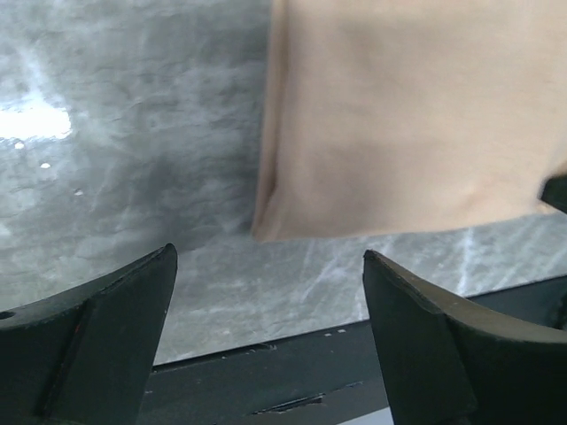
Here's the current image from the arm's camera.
Of the spot at <191, 210> and the spot at <44, 101>, the one nearer the lens is the spot at <44, 101>.
Of the spot at <190, 42> and the spot at <22, 376>, the one nearer the lens is the spot at <22, 376>.
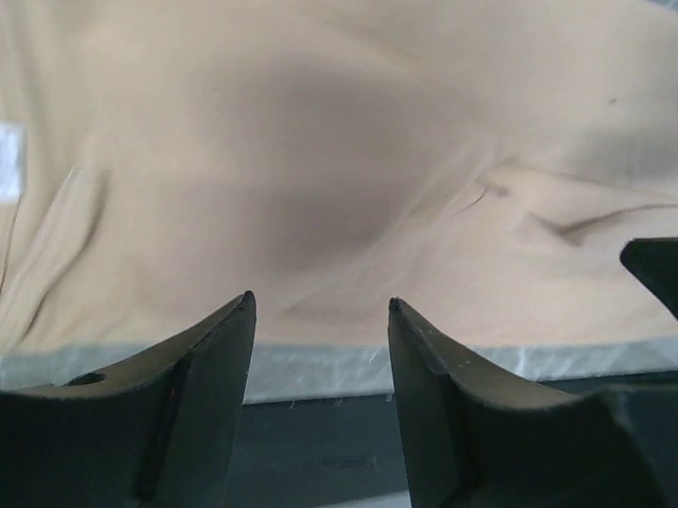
Of the spot at <196, 65> and the spot at <581, 160>, the one nearer the lens is the spot at <196, 65>.
Of the spot at <193, 332> and the spot at <336, 240>, the one nearer the lens is the spot at <193, 332>.
